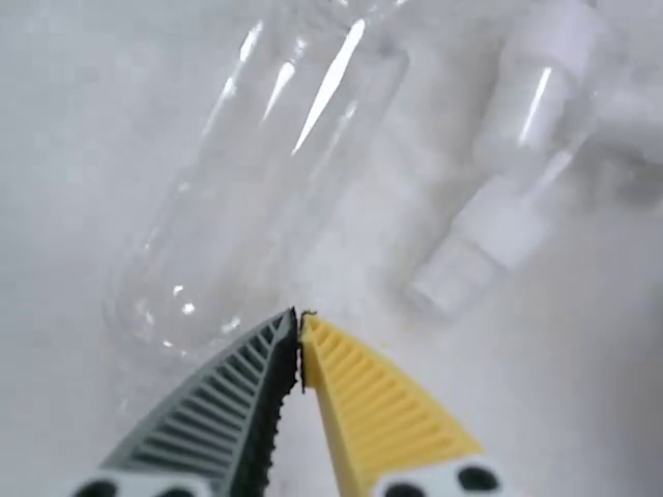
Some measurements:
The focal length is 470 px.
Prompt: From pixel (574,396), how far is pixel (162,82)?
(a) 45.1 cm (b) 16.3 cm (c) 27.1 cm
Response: b

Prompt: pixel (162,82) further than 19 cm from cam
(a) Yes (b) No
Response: b

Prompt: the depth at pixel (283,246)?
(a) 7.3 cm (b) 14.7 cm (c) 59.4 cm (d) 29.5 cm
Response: b

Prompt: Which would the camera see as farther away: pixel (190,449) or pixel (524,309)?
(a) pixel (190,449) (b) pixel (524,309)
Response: b

